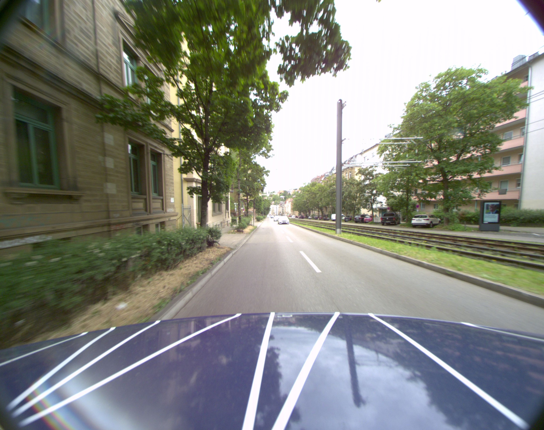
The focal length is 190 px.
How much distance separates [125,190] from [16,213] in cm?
309

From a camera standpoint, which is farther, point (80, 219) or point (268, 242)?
point (268, 242)

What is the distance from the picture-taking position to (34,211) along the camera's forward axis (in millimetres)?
4365

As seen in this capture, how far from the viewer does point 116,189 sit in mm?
6629

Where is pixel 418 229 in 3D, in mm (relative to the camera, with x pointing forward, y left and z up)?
(21856, -16641, -1382)

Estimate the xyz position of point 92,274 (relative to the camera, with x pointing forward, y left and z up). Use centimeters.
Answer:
(246, 233, -74)

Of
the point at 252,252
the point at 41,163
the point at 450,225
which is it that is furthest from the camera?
the point at 450,225

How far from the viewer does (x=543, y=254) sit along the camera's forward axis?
7555 mm

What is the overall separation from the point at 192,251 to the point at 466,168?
22.8 meters

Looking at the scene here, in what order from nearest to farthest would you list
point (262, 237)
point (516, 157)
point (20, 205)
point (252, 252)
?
1. point (20, 205)
2. point (252, 252)
3. point (262, 237)
4. point (516, 157)

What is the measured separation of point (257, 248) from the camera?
9.93m

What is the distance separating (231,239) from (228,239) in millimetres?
276

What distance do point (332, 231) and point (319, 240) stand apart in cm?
599

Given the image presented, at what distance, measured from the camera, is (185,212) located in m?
13.3

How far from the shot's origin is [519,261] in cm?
614

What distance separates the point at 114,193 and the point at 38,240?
8.52ft

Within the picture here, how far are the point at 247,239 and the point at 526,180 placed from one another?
28726mm

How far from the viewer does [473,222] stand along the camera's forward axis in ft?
72.5

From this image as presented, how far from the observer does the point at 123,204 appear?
6.96 meters

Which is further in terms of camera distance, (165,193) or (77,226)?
(165,193)

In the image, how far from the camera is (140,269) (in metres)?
3.73

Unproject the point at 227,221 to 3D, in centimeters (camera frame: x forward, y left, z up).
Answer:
(2379, 565, -51)

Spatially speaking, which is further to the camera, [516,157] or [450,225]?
[516,157]
